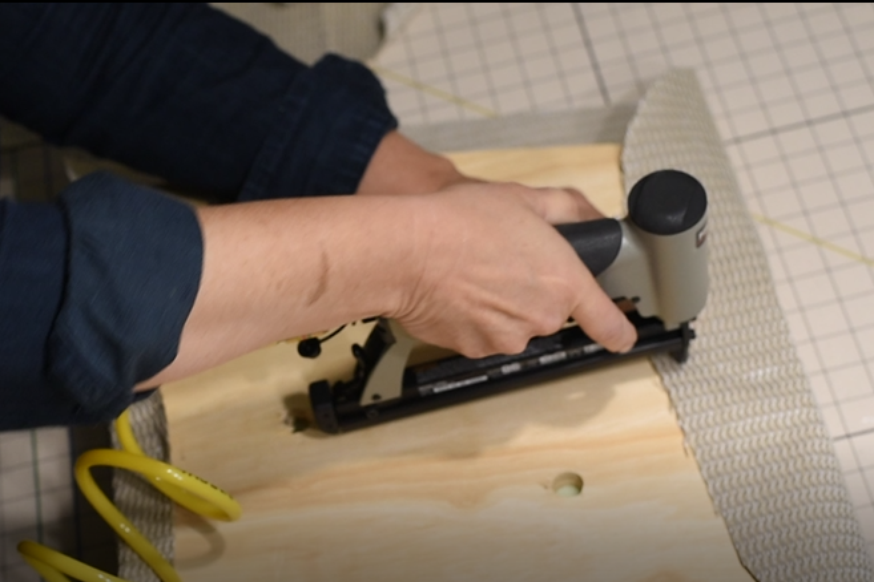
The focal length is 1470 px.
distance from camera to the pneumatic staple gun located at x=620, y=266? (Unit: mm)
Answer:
752 millimetres
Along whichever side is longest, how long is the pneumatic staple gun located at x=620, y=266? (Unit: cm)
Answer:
23.0 centimetres
